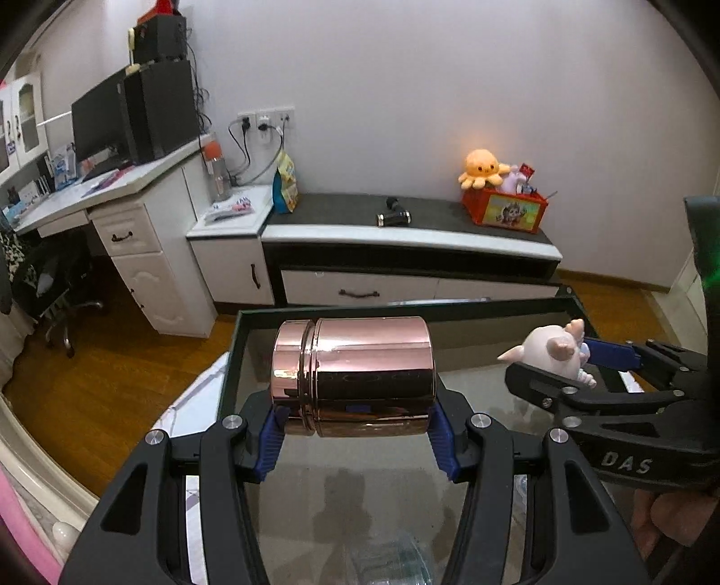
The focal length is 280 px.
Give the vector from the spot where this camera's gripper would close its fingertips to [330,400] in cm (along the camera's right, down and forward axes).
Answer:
(-0.7, -0.3, -4.9)

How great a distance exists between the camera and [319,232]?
3.033 feet

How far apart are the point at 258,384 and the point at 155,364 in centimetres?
114.0

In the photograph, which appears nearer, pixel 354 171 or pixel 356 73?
pixel 356 73

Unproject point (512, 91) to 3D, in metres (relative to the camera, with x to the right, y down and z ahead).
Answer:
(0.661, -0.857, 0.772)

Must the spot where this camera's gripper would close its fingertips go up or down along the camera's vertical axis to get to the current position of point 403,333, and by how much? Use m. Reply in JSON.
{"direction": "up", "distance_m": 0.023}

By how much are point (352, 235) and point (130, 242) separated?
783 millimetres

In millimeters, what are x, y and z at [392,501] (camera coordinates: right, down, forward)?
(25, 129, 139)

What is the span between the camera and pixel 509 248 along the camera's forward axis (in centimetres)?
90.6

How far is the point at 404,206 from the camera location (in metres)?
1.07

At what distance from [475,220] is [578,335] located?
3.309 ft

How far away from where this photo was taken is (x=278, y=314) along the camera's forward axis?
181mm

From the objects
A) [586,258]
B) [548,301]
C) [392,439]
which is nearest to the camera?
[392,439]

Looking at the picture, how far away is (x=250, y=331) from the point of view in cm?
18.2

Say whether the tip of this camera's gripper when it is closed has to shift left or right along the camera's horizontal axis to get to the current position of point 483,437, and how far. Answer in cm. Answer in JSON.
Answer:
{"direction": "right", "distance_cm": 3.9}

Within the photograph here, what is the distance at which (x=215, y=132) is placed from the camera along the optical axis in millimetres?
946

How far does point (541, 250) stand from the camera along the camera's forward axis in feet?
3.01

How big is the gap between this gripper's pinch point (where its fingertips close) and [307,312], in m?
0.06

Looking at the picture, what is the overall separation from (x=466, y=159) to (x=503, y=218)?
304 mm

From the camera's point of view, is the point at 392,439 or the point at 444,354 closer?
the point at 392,439

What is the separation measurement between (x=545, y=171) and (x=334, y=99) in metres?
1.02

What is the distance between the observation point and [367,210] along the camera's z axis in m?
1.04

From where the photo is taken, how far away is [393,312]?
18.8 cm

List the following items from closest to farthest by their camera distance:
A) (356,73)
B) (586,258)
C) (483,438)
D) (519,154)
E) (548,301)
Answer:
(483,438)
(548,301)
(356,73)
(519,154)
(586,258)

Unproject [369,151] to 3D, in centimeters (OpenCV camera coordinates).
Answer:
(6.6, -59.8, 103.1)

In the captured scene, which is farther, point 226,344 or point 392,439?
point 226,344

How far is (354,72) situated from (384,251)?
0.72 meters
